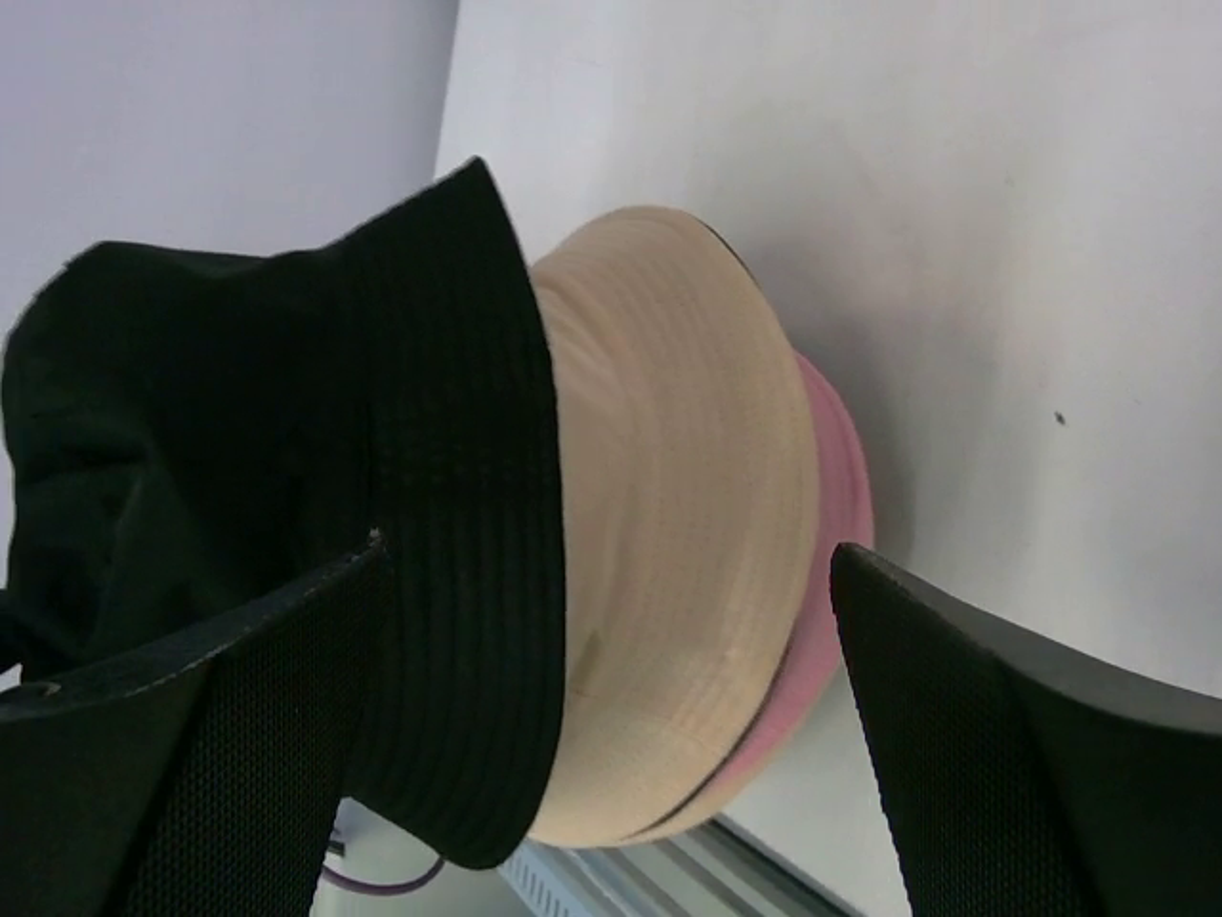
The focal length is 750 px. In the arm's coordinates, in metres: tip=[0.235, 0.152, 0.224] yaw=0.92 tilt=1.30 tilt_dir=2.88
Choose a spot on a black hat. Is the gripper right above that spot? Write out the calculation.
Black hat: pixel (396, 348)
Spot straight below the gripper: (1069, 569)
Gap right in the picture ~ -0.087 m
Gap up in the picture ~ 0.063 m
Picture right, in the arm's axes = (cos(yaw), sin(yaw)) = (cos(0.92), sin(0.92)) = (0.606, 0.796)
Picture up, in the arm's axes = (-sin(yaw), cos(yaw)) = (-0.796, 0.606)
Move = gap right * picture right + gap up * picture up = -0.087 * (0.606, 0.796) + 0.063 * (-0.796, 0.606) = (-0.103, -0.031) m
New position = tip + move = (0.235, 0.152) + (-0.103, -0.031) = (0.132, 0.121) m
Distance to move = sqrt((-0.103)**2 + (-0.031)**2) = 0.108 m
Lined up (within 0.02 m)? 0.108 >= 0.02, so no
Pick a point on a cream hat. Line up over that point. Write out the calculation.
Cream hat: pixel (690, 459)
Spot straight below the gripper: (1069, 569)
Gap right in the picture ~ -0.057 m
Gap up in the picture ~ 0.035 m
Picture right, in the arm's axes = (cos(yaw), sin(yaw)) = (cos(0.92), sin(0.92)) = (0.606, 0.796)
Picture up, in the arm's axes = (-sin(yaw), cos(yaw)) = (-0.796, 0.606)
Move = gap right * picture right + gap up * picture up = -0.057 * (0.606, 0.796) + 0.035 * (-0.796, 0.606) = (-0.062, -0.024) m
New position = tip + move = (0.235, 0.152) + (-0.062, -0.024) = (0.173, 0.128) m
Distance to move = sqrt((-0.062)**2 + (-0.024)**2) = 0.066 m
Lined up to begin with (within 0.02 m)? 0.066 >= 0.02, so no
